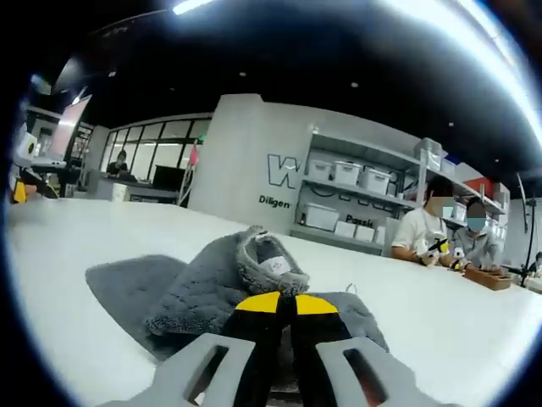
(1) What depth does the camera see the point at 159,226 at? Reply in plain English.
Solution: The depth of the point at 159,226 is 18.3 in.
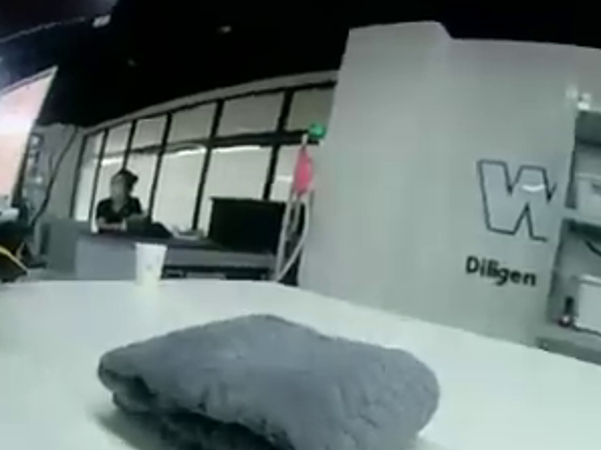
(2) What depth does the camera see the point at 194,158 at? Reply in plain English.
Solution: The depth of the point at 194,158 is 197.8 in.
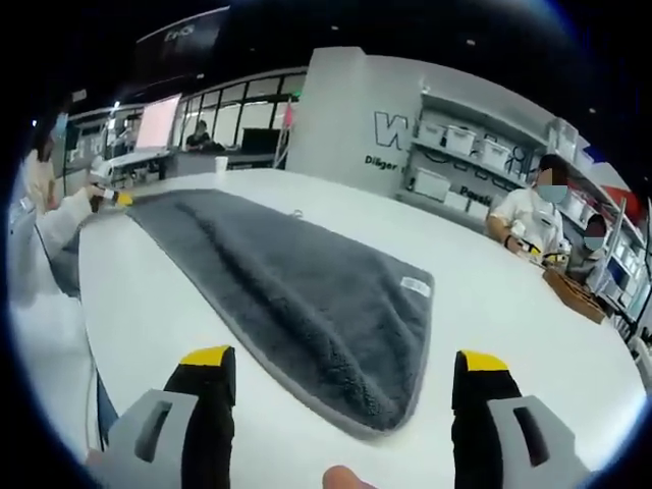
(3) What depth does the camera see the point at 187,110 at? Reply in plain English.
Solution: The depth of the point at 187,110 is 165.7 in.
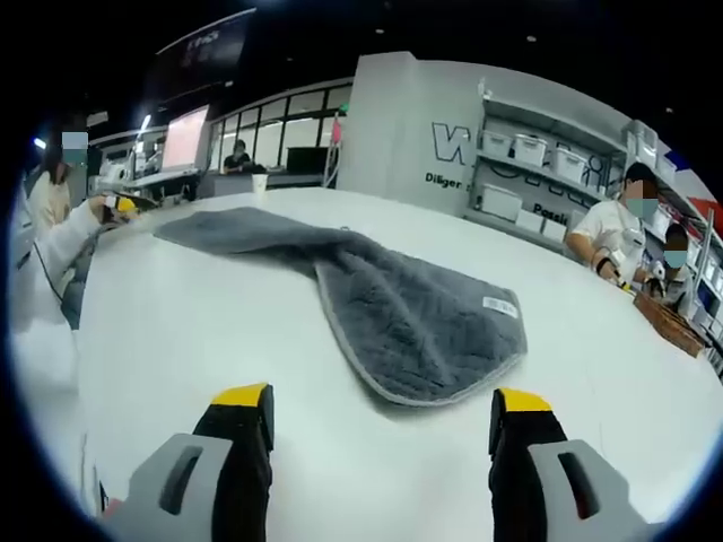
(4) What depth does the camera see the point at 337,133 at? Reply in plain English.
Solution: The depth of the point at 337,133 is 100.1 in.
